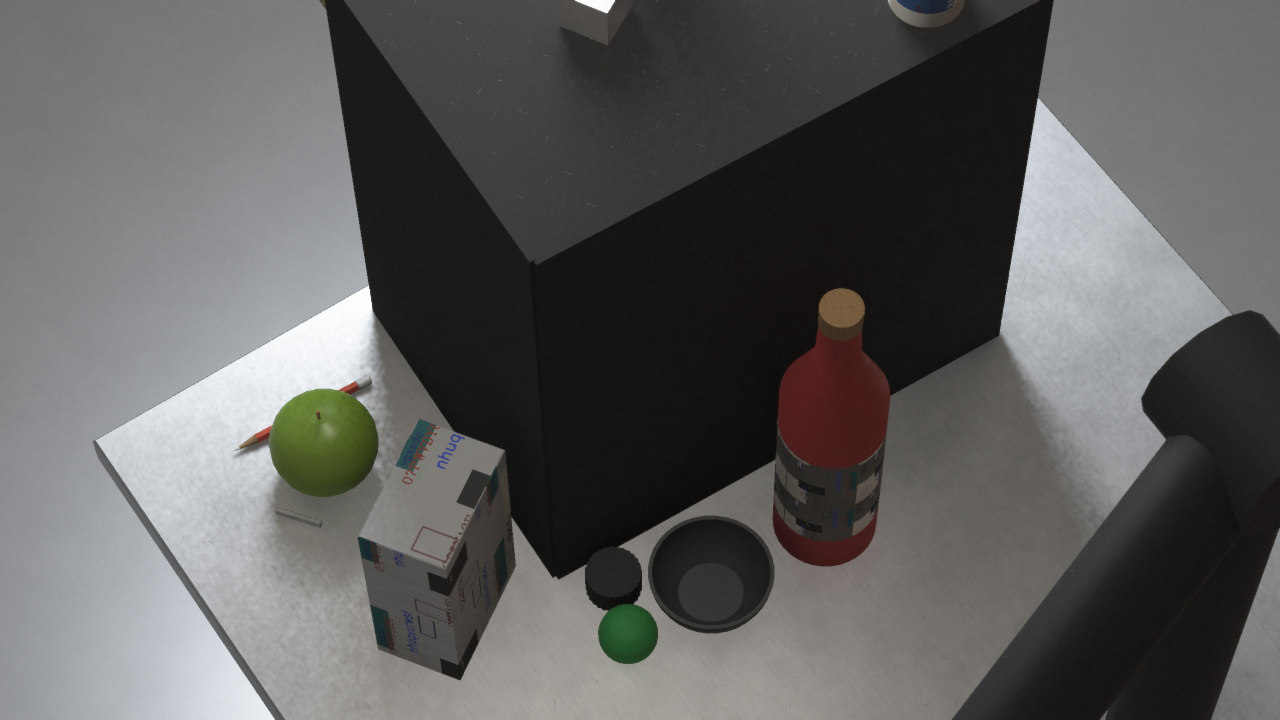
[request] What depth would a depth sensor at the camera report for the bottle located at (831, 441)?
[reply] Somewhere near 2.26 meters.
[request] Would you mind estimating how wide the ball located at (628, 634) is?
[reply] It's about 0.04 meters across.
[request] In the actual world, the driver bit located at (298, 517) is how far from the bottle located at (831, 441)?
[reply] I get 0.42 meters.
